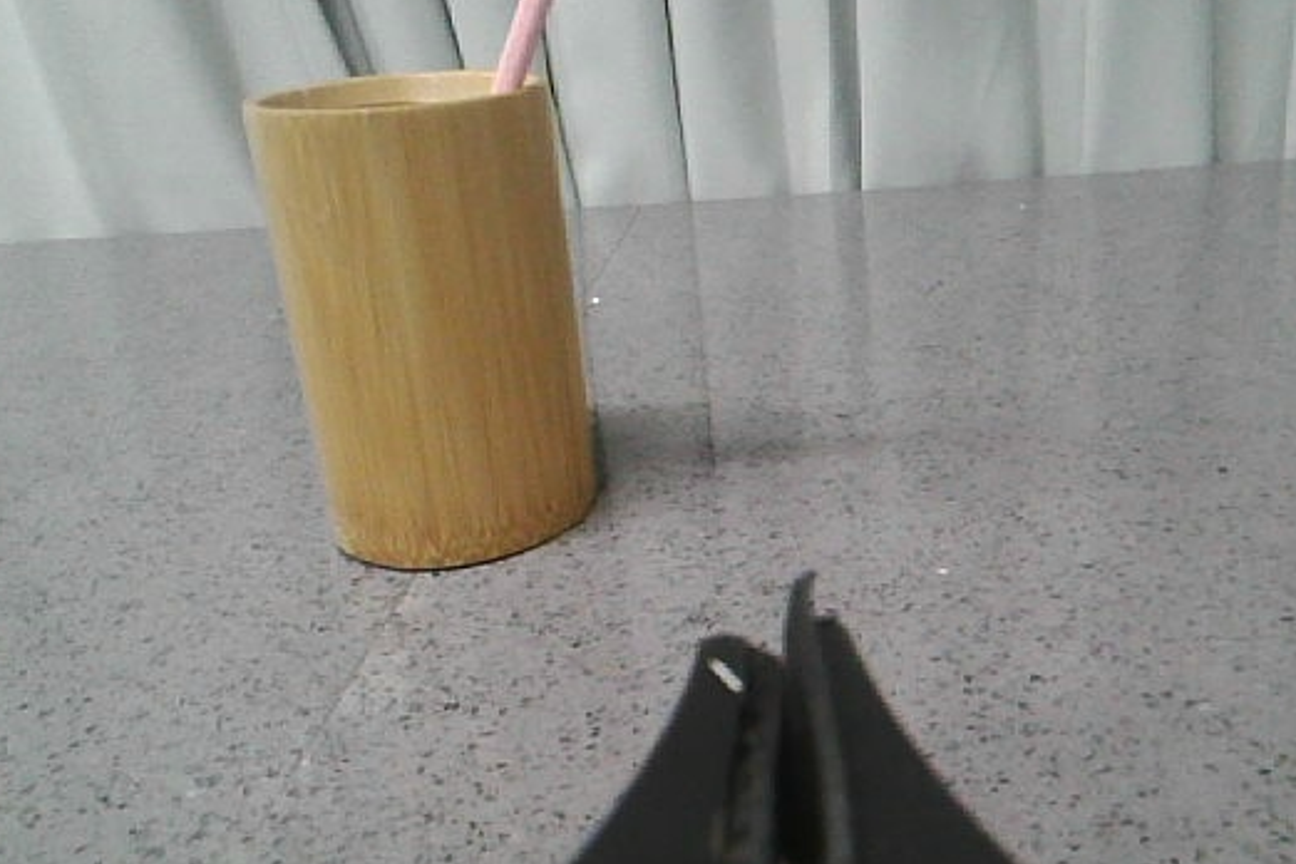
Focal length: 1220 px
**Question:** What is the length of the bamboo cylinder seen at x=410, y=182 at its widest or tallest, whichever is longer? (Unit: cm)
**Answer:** roughly 15.0cm

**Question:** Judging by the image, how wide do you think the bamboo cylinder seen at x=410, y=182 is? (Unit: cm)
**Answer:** roughly 7.8cm

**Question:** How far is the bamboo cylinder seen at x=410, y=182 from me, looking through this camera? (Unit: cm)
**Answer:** roughly 31.2cm

